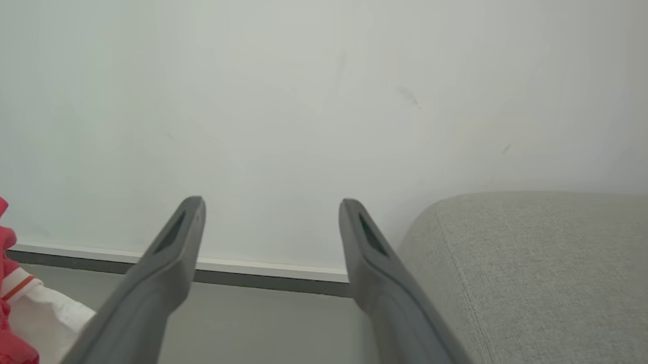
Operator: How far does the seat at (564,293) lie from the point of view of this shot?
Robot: 30 centimetres
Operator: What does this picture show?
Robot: Two grey gripper fingers point towards a pale wall, with a grey upholstered piece on the right and some red and white fabric at the left edge.
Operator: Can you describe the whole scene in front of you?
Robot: Your two grey gripper fingers reach forward over a plain grey floor towards a pale wall with a few scuff marks. A rounded, grey fabric-covered piece of furniture fills the lower right. Part of something red and white, apparently cloth, shows at the lower left edge.
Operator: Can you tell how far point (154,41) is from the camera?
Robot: 53 centimetres
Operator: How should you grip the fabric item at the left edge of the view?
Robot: Gently pinch a loose fold.
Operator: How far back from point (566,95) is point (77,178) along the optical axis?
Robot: 11 centimetres
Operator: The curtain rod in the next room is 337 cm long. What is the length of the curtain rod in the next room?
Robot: 337 cm
